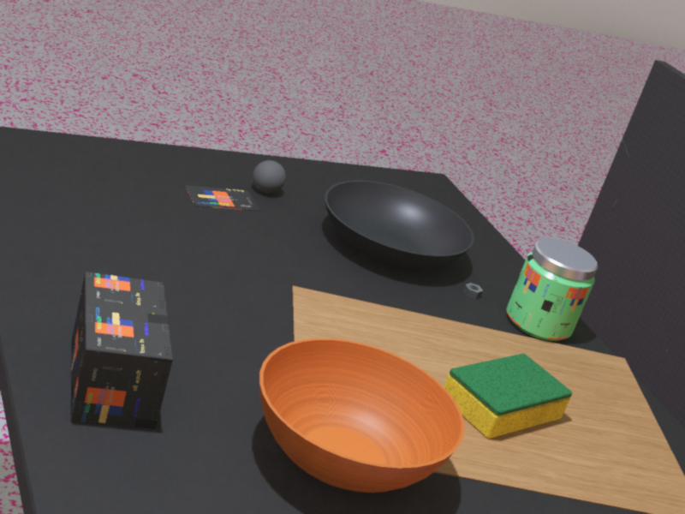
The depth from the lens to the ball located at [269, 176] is 1.4 meters.
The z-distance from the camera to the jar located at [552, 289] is 1.3 meters.
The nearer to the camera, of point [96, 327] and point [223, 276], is point [96, 327].
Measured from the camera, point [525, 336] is 1.3 meters away.
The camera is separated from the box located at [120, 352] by 0.9 meters.
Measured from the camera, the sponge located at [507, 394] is 1.1 meters away.
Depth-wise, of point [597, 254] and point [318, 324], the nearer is point [318, 324].
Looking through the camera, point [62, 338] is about 1.0 meters away.
